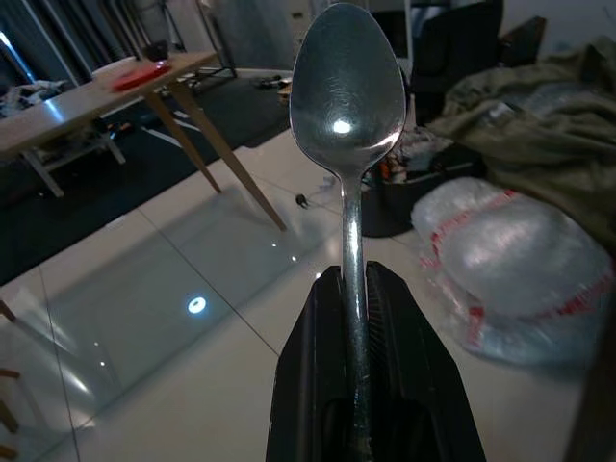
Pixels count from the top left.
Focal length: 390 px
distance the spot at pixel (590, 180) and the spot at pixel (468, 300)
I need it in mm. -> 366 mm
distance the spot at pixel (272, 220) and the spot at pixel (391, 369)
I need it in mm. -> 1559 mm
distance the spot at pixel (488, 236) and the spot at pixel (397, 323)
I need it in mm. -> 859 mm
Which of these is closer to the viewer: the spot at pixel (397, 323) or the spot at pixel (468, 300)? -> The spot at pixel (397, 323)
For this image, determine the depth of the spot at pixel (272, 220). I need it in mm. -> 1619 mm
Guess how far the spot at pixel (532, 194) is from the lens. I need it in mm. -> 916 mm
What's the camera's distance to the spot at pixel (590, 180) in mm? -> 807 mm
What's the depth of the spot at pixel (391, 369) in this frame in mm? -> 69 mm
